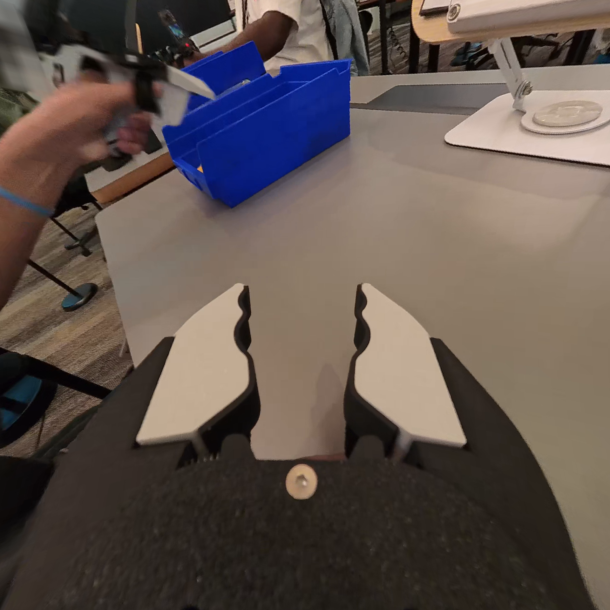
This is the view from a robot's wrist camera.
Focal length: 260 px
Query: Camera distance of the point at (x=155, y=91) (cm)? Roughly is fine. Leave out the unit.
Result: 30
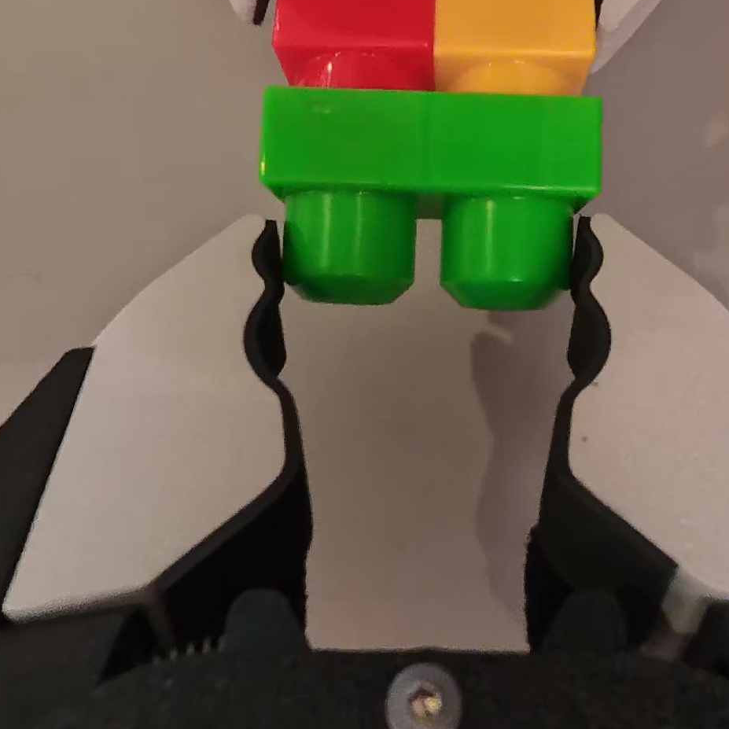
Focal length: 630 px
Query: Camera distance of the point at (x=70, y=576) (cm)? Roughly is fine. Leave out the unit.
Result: 7
